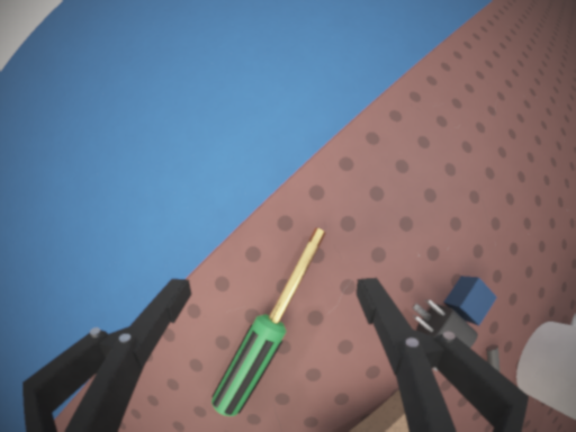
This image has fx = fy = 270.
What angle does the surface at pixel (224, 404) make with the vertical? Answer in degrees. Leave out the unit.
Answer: 83
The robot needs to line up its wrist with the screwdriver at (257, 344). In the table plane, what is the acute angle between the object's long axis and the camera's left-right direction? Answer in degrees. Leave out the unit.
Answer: 63
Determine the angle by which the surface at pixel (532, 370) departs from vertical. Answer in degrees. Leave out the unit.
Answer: 0
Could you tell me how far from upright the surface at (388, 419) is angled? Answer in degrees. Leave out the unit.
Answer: 1
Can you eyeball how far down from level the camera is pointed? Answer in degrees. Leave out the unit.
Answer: 81
